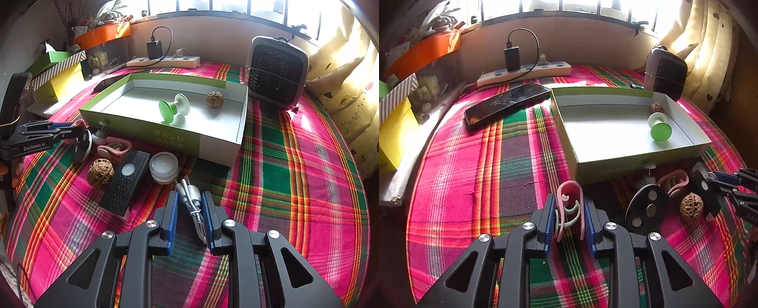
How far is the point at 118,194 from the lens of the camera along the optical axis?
108 millimetres

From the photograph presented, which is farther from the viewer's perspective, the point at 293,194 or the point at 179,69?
the point at 179,69

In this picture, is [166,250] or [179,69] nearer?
[166,250]

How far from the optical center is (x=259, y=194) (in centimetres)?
12.9

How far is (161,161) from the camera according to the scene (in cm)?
13.4

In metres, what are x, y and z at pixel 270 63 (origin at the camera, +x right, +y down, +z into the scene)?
(0.141, -0.163, 0.181)

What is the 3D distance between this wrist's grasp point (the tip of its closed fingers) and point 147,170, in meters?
0.047

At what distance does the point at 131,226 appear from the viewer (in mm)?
112

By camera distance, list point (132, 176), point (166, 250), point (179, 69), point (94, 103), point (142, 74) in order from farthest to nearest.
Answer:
point (179, 69) > point (142, 74) > point (94, 103) > point (132, 176) > point (166, 250)

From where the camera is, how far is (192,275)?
0.087 metres

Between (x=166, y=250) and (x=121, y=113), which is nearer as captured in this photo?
(x=166, y=250)

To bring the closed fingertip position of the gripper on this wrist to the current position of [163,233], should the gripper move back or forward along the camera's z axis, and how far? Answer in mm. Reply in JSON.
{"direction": "back", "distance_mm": 57}

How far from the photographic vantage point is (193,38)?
0.429 m

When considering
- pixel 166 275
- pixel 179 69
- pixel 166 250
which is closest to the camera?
pixel 166 250

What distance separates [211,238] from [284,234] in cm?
8.7

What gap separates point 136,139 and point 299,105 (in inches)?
14.56

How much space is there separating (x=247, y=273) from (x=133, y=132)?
17.1 cm

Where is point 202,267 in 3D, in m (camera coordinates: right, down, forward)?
(0.011, 0.085, 0.091)

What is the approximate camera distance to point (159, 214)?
88 millimetres

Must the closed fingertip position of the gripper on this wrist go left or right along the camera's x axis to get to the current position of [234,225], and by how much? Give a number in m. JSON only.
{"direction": "right", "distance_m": 0.026}

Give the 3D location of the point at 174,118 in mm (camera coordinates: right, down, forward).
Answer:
(-20, -56, 201)

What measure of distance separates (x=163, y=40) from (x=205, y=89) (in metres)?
0.467

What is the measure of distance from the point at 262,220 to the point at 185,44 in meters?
0.629

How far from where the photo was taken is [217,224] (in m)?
0.078

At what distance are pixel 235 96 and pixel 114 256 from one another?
261 mm

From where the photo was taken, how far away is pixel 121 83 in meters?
0.246

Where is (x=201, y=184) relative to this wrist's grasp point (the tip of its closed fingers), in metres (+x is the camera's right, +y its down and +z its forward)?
(0.011, -0.012, 0.009)
